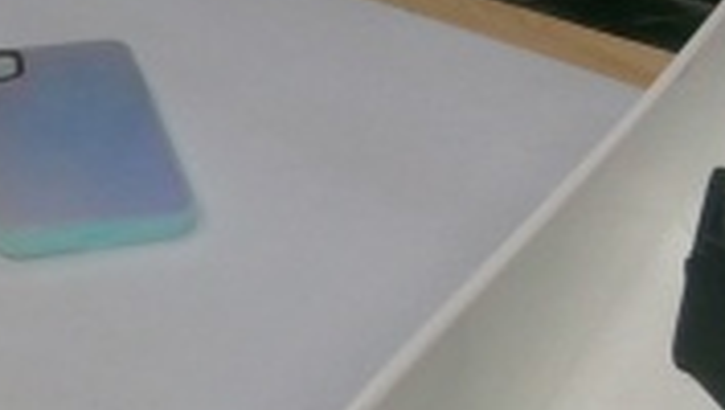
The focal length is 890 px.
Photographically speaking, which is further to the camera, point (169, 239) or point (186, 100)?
point (186, 100)

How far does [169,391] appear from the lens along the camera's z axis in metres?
0.25

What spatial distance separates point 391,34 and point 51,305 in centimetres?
25.5

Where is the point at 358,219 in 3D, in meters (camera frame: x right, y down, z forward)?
(-0.003, 0.005, 0.332)

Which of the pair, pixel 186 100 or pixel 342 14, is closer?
pixel 186 100

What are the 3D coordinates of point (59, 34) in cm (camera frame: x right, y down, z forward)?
(-15.3, -8.6, 43.0)

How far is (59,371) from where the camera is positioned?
25.2 cm

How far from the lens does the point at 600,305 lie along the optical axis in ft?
0.89

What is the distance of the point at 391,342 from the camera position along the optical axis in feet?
0.92

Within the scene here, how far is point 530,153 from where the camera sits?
0.39 meters

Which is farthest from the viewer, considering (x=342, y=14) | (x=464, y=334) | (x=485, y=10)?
(x=485, y=10)

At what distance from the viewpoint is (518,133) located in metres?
0.40

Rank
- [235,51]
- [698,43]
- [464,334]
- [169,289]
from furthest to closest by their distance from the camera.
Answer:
[235,51] → [169,289] → [698,43] → [464,334]

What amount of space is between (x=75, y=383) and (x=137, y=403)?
0.064ft

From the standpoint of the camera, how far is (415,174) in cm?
36.1

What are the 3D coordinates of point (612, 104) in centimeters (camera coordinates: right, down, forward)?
(11.2, -4.7, 43.0)

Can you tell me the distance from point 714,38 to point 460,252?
0.10 meters

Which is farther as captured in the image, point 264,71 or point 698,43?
point 264,71

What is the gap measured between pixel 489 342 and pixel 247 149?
20.4cm

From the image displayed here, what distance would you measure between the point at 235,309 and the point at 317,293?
2.8 centimetres

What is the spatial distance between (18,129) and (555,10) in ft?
6.15

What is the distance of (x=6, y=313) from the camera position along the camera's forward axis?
0.27 metres

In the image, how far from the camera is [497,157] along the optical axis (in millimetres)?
380
